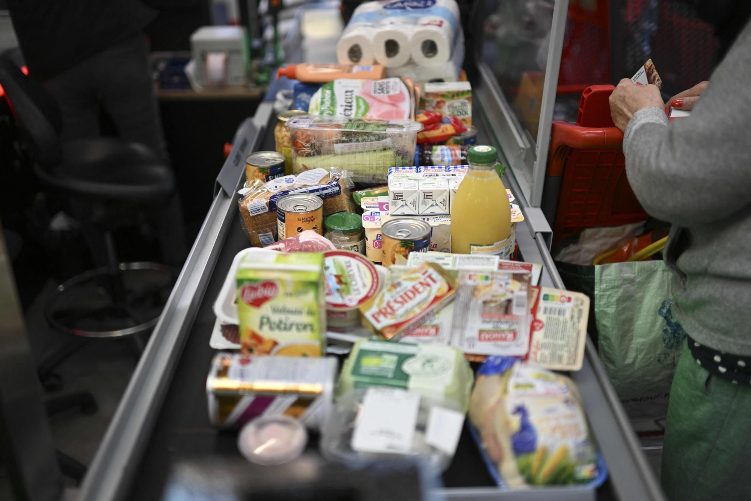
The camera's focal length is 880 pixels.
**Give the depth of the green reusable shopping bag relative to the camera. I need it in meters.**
1.80 m

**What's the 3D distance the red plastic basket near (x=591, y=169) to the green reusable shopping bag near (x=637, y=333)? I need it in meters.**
0.36 m

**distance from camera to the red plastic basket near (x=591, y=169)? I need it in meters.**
1.89 m

